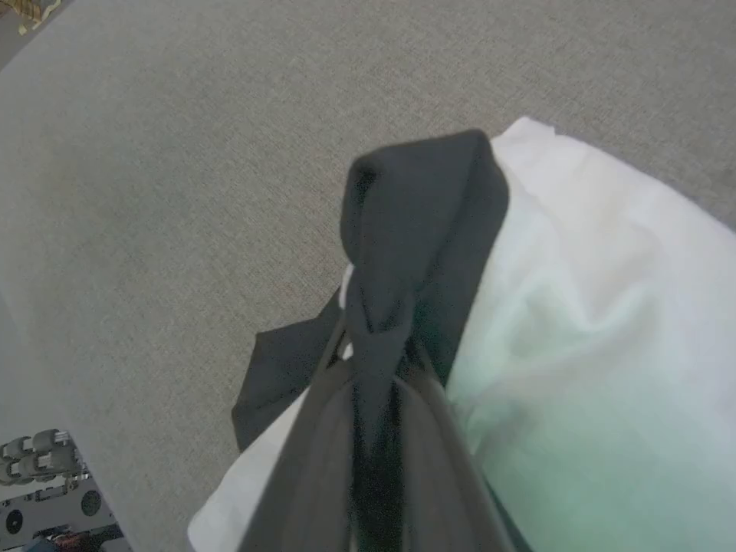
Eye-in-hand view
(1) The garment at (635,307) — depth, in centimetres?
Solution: roughly 12.2 cm
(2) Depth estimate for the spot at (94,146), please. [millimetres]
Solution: roughly 212 mm
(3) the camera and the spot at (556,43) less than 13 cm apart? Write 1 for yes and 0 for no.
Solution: 0
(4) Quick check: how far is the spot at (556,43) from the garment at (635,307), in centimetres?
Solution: roughly 13.0 cm
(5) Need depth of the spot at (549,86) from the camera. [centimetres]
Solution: roughly 16.6 cm
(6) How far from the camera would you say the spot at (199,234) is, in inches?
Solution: roughly 6.9 in
